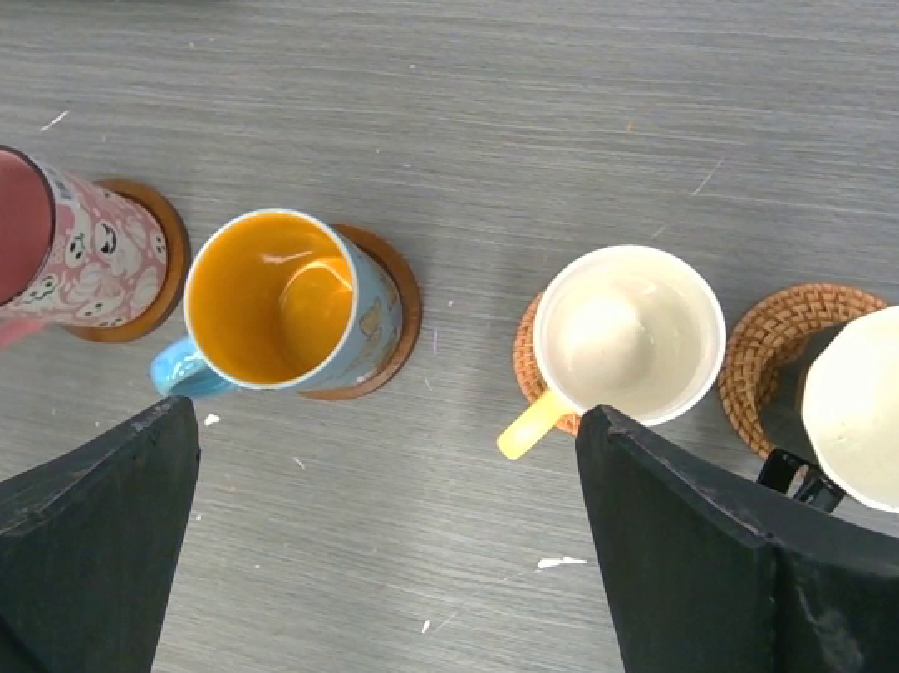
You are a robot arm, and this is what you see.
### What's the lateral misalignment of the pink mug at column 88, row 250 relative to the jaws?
Left by 16.2 centimeters.

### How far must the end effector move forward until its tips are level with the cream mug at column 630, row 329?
About 13.2 centimeters.

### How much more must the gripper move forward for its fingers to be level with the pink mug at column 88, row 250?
About 19.6 centimeters.

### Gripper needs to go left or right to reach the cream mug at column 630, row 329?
Right.

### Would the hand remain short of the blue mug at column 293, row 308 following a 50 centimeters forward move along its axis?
No.

